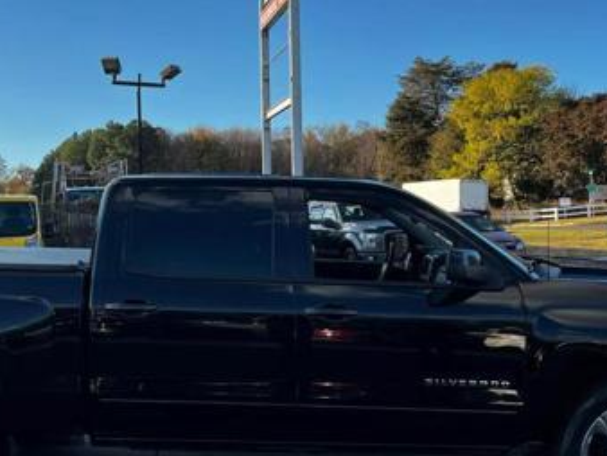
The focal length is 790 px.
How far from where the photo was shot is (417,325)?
4.26 m

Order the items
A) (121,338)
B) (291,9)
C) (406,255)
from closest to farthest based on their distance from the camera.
1. (121,338)
2. (406,255)
3. (291,9)

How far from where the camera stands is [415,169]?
74.0 m

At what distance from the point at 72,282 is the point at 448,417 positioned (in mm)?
2124

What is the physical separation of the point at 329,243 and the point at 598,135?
56173 millimetres

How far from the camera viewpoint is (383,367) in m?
4.24

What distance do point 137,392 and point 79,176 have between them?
6057cm

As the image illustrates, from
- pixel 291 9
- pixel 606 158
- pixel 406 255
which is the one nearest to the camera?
pixel 406 255

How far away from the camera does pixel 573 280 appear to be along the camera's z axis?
14.6ft

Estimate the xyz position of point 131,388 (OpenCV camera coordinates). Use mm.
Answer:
(-912, 853, 4191)

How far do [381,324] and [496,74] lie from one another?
62341 mm

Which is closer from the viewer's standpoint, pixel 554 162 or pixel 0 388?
pixel 0 388

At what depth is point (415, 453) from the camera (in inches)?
174

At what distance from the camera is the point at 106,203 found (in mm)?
4456

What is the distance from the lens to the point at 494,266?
4.40 m

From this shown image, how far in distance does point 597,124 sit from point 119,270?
5739 centimetres

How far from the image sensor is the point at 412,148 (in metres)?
74.2

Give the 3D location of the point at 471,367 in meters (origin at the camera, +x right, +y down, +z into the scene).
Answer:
(0.87, 0.73, 4.28)

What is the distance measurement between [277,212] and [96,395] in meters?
1.39

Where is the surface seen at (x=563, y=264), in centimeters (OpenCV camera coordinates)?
(160, 23, 508)

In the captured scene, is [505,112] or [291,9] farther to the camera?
[505,112]

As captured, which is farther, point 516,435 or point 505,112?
point 505,112

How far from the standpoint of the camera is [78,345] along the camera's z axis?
418 cm
